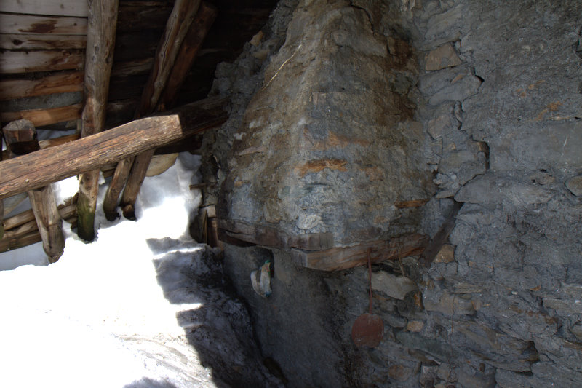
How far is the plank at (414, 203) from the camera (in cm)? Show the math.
Edges: (394, 203), (428, 200)
Actual size ≈ 22.5 cm
Size in pixels = √((428 − 394)² + (203 − 200)²) = 34 px
Focal length ≈ 440 px
Depth = focal length × actual size ÷ size in pixels = 440 × 22.5 ÷ 34 = 291.2 cm
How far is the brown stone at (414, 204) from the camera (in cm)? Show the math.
Edges: (394, 204), (428, 201)
Actual size ≈ 22.1 cm
Size in pixels = √((428 − 394)² + (204 − 201)²) = 34 px
Depth = focal length × actual size ÷ size in pixels = 440 × 22.1 ÷ 34 = 286.0 cm
